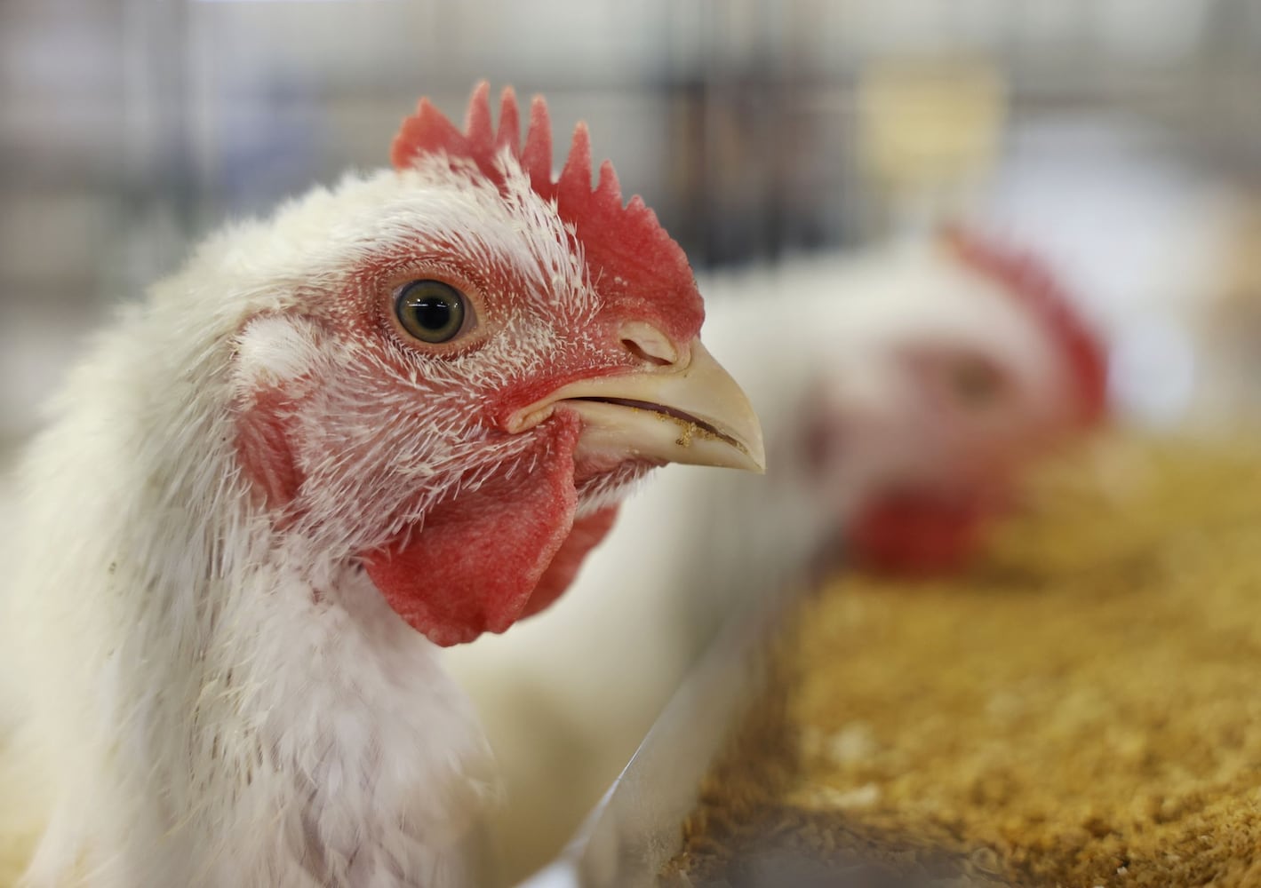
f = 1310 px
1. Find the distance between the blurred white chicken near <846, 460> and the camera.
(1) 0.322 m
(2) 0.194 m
1
